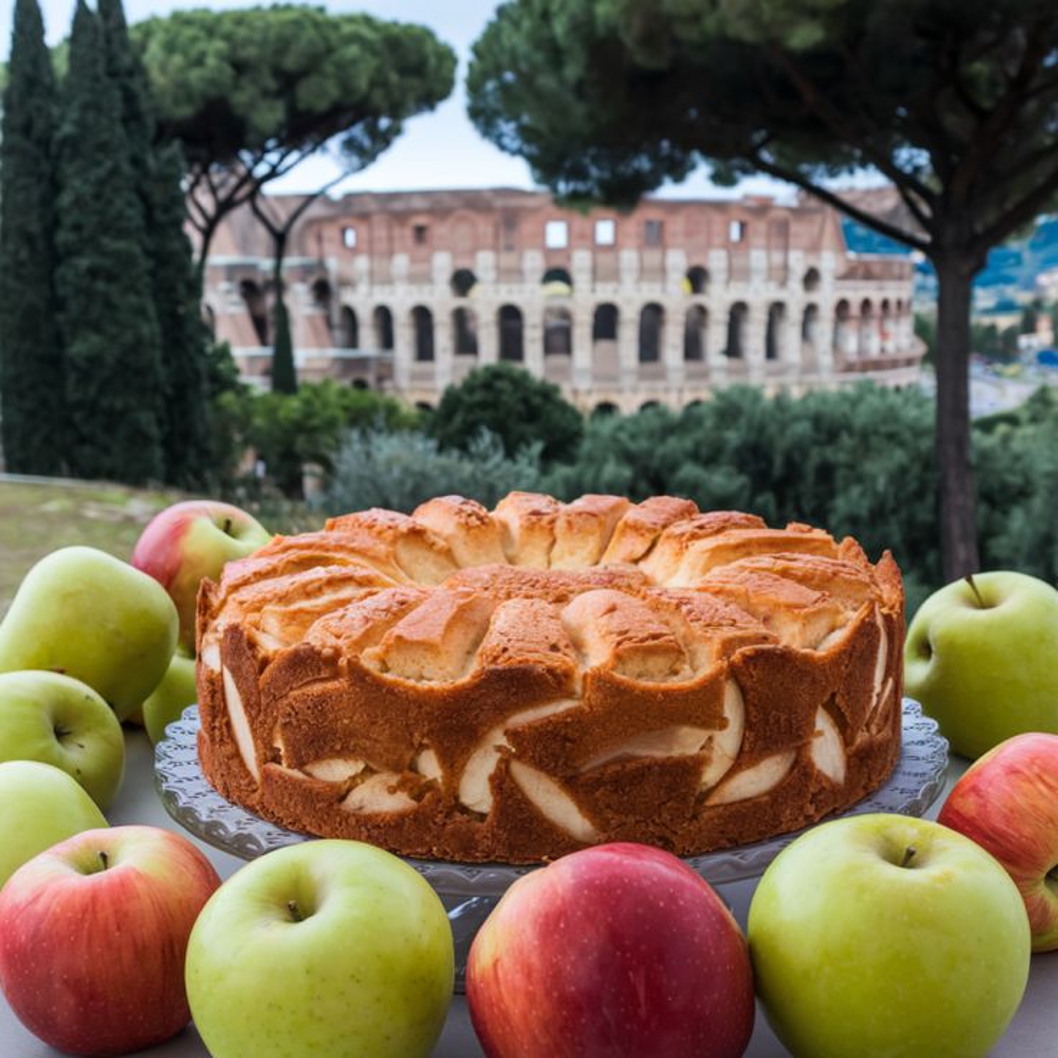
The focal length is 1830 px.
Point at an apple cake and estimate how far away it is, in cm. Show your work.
Position in the image: (548, 677)
Opposite edges: (197, 677), (899, 672)
Size in pixels = √((899 − 197)² + (677 − 672)²) = 702 px
Real size ≈ 25.7 cm
Distance = focal length × real size ÷ size in pixels = 1830 × 25.7 ÷ 702 = 67.0 cm
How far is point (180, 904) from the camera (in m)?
0.604
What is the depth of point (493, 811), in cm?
64.8
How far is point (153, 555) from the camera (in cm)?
88.3
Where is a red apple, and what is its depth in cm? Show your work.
Position in the image: (194, 551)
Opposite edges: (163, 587), (233, 506)
Size in pixels = √((233 − 163)² + (587 − 506)²) = 107 px
Real size ≈ 5.2 cm
Distance = focal length × real size ÷ size in pixels = 1830 × 5.2 ÷ 107 = 88.9 cm
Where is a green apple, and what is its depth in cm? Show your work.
Position in the image: (887, 942)
Opposite edges: (749, 925), (1028, 959)
Size in pixels = √((1028 − 749)² + (959 − 925)²) = 281 px
Real size ≈ 8.7 cm
Distance = focal length × real size ÷ size in pixels = 1830 × 8.7 ÷ 281 = 56.7 cm
